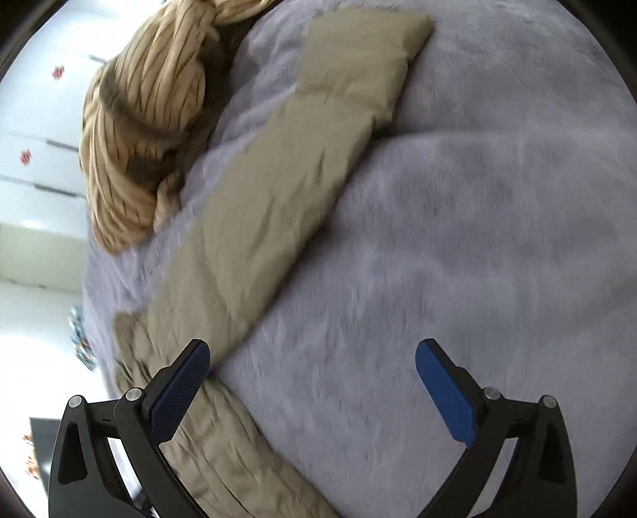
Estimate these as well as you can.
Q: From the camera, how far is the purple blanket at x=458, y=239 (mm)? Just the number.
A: 111
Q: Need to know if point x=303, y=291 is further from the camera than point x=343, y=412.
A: Yes.
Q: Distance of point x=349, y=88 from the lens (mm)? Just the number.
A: 142
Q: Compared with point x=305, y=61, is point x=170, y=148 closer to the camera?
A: No.
